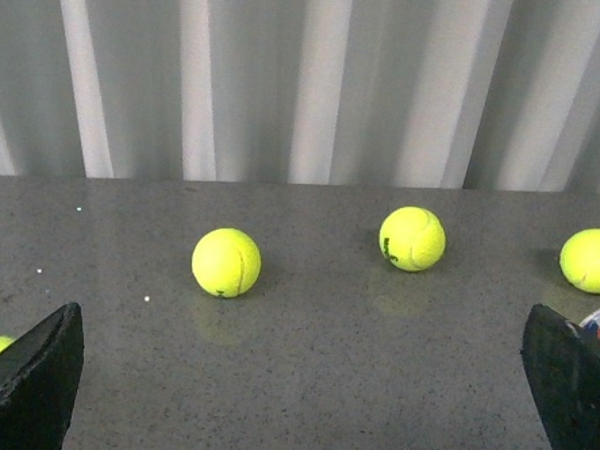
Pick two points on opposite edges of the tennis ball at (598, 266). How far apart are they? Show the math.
True span ≈ 6.7 cm
Edge pixels: (598, 229), (598, 293)
Span in pixels = 293 - 229 = 64 px
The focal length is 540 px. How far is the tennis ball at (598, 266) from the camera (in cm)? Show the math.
Distance from the camera = focal length × true span / span in pixels = 540 × 6.7 / 64 = 56.5 cm
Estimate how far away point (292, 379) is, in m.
0.449
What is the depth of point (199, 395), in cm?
43.0
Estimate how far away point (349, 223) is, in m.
0.670
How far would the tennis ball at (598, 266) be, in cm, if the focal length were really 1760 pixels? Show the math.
Distance from the camera = focal length × true span / span in pixels = 1760 × 6.7 / 64 = 184.2 cm
